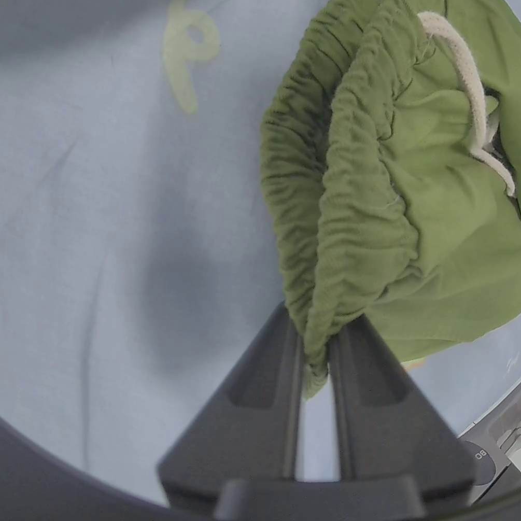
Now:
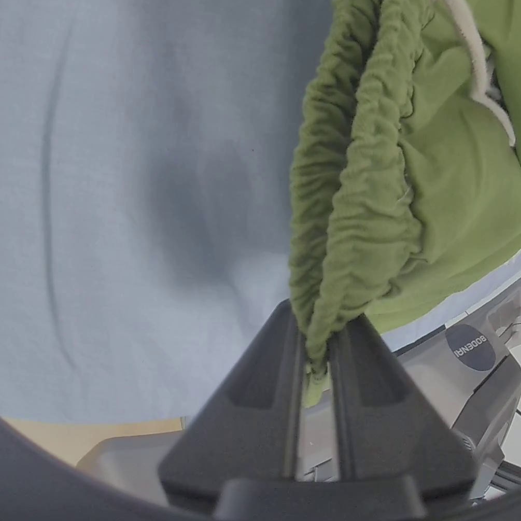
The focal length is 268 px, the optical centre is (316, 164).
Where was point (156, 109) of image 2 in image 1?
[179, 335]
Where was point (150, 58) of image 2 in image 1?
[172, 295]
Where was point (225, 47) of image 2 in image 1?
[240, 279]
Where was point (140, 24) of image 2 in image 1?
[161, 264]
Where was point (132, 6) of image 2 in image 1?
[153, 247]
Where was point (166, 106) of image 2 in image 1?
[188, 332]
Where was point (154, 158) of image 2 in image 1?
[177, 371]
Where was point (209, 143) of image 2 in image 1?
[225, 357]
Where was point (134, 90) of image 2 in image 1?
[159, 321]
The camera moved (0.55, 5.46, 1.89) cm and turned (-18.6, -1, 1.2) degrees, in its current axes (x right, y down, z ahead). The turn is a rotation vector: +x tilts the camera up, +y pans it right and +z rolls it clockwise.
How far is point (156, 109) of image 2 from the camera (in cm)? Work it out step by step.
Same point in image 1: (179, 335)
Lens distortion: too large to triangulate
Depth ~ 8.3 cm
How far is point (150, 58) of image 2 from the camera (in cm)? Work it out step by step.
Same point in image 1: (172, 295)
Lens distortion: too large to triangulate
Depth ~ 7.8 cm
